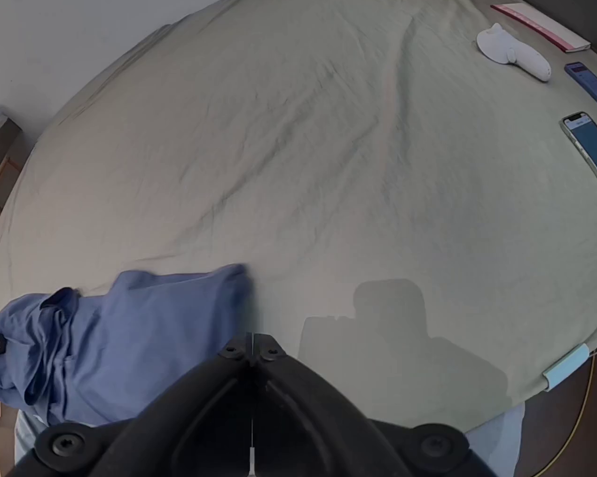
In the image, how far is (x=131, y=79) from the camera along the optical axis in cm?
64.4

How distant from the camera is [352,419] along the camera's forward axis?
57 mm

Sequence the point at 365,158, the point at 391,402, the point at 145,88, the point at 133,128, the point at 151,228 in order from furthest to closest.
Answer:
the point at 145,88 > the point at 133,128 > the point at 151,228 > the point at 365,158 > the point at 391,402

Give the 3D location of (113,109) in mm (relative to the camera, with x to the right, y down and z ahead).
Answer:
(-513, -370, 569)

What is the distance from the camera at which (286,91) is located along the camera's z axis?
345mm

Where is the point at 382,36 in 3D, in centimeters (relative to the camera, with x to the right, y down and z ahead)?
(15.8, -33.2, 35.4)

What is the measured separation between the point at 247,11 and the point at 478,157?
2.596 ft

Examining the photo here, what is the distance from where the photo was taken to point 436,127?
0.251 metres

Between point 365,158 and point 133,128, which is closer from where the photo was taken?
point 365,158

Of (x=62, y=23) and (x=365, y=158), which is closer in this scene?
(x=365, y=158)

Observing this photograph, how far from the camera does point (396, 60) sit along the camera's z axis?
0.315 m

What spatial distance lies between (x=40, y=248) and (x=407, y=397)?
0.674 metres

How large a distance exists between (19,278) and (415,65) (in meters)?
0.877

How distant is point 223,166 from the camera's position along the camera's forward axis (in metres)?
0.310

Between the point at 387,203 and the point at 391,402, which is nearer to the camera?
the point at 391,402

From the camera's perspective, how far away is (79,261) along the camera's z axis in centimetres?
32.2

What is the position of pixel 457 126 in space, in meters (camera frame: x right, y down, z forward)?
(0.177, -0.116, 0.245)

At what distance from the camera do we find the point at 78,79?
0.928 meters

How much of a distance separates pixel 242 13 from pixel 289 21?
11.00 inches

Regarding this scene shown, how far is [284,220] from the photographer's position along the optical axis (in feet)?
0.830

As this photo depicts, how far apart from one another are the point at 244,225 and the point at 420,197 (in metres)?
0.170

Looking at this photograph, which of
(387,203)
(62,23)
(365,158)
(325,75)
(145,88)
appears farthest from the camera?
(62,23)

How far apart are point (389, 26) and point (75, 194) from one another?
707 mm
